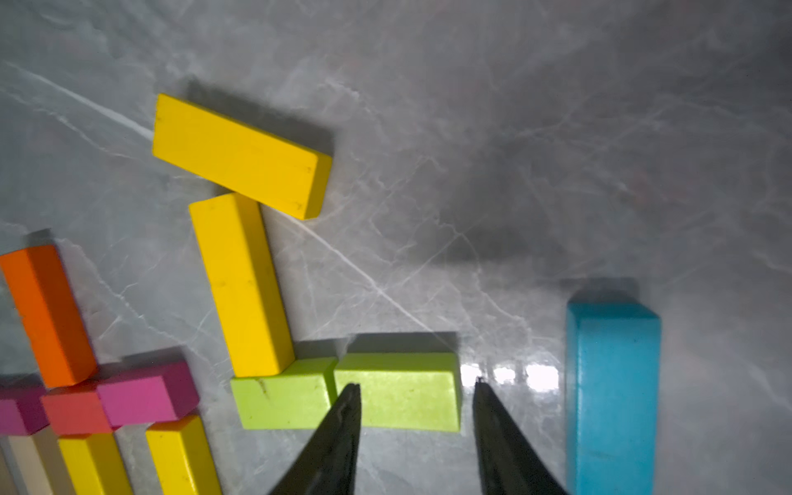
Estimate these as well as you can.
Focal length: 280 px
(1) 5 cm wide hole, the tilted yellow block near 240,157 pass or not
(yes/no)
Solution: yes
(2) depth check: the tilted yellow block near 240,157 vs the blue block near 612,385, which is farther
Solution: tilted yellow block
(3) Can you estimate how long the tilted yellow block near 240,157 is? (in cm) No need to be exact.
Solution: 9
